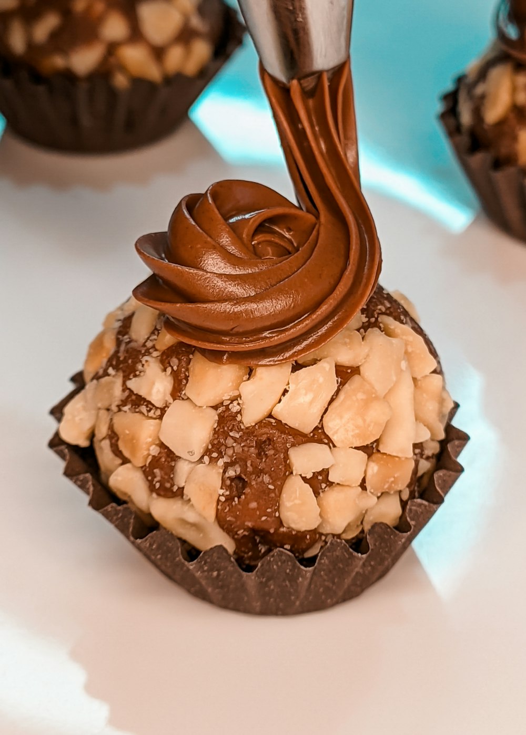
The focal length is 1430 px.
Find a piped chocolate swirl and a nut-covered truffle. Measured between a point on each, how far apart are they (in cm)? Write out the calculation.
Piped chocolate swirl: at (273, 242), depth ≈ 14.2 cm
Nut-covered truffle: at (259, 445), depth ≈ 14.0 cm
Gap in the image plane ≈ 2.0 cm
Depth gap = 14.2 − 14.0 = 0.2 cm
Distance = √(gap in the image plane² + depth gap²) = √(2.0² + 0.2²) = 2.0 cm
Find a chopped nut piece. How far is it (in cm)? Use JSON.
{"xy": [189, 523], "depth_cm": 14.3}
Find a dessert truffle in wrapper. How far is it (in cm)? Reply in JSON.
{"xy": [256, 531], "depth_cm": 14.2}
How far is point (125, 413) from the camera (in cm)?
14.5
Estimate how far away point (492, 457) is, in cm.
16.8
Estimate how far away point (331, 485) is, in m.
0.140
